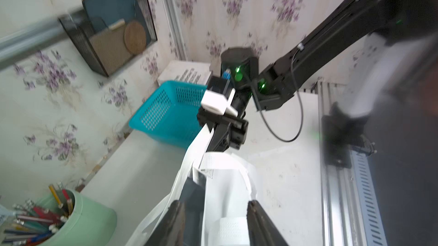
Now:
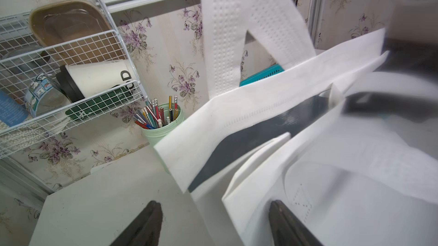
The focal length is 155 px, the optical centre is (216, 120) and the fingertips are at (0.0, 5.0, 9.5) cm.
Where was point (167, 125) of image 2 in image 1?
[65, 225]
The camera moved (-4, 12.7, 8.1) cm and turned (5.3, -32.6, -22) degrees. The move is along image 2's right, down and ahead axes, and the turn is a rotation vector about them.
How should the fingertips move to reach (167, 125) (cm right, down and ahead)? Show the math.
Same point in image 1: (65, 225)
Lens distortion: small, but non-square pixels can throw off triangulation
Estimated depth ≈ 33.7 cm
Right of the camera = (x - centre x) · depth / focal length = (167 - 216) · 33.7 / 155 = -10.7 cm
Down from the camera = (y - centre y) · depth / focal length = (125 - 120) · 33.7 / 155 = 1.1 cm
Offset = (right, down, depth) - fingertips = (-10.7, 1.1, 33.7) - (0.0, 5.0, 9.5) = (-10.7, -3.9, 24.2) cm
Between the fingers? no
